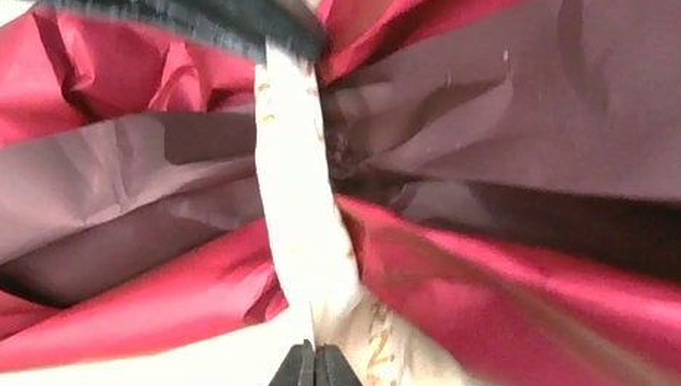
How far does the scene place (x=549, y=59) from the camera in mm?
118

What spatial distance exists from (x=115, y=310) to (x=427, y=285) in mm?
84

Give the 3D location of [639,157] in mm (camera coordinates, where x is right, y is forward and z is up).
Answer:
(50, 108, 6)

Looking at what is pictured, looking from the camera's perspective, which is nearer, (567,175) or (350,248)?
(567,175)

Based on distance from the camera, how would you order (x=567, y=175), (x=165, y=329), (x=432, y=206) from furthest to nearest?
(x=165, y=329) > (x=432, y=206) > (x=567, y=175)

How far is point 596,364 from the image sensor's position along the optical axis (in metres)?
0.122

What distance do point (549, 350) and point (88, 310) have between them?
0.389 feet

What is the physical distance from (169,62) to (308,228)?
0.078m

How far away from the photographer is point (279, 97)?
0.462 ft

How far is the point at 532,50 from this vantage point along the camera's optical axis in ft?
0.394

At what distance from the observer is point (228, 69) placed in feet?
0.568

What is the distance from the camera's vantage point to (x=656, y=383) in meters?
0.112

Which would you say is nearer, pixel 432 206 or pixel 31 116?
pixel 432 206

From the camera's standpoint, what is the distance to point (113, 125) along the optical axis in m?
0.157

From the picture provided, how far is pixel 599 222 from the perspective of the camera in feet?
0.388

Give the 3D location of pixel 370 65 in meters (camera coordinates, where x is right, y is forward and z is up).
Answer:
(0.007, 0.145, 0.029)

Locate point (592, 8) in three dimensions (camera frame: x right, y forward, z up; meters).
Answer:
(0.044, 0.112, 0.032)

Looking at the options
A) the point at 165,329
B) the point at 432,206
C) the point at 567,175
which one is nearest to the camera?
the point at 567,175

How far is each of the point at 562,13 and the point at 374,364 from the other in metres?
0.095

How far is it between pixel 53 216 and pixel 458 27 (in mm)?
107

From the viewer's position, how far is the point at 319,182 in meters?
0.143

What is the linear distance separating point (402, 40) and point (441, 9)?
0.011 meters

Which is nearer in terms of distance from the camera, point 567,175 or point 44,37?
point 567,175
